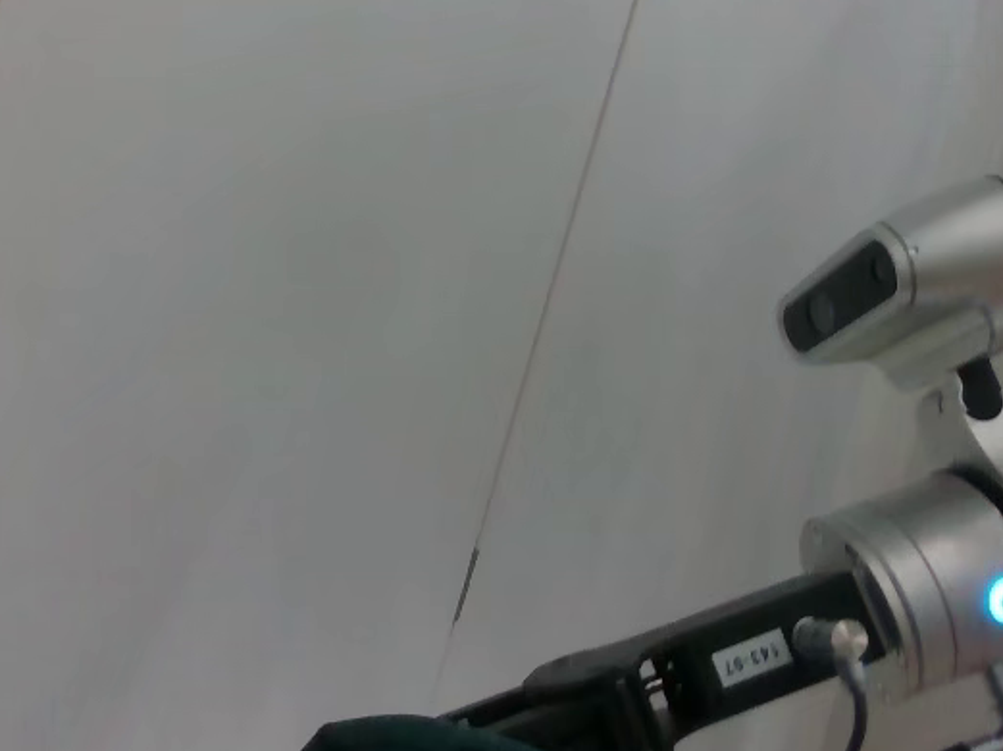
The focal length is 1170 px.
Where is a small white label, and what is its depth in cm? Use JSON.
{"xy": [749, 661], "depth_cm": 42.9}
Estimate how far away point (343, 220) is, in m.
0.484
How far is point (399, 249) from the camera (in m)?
0.520
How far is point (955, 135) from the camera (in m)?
1.272
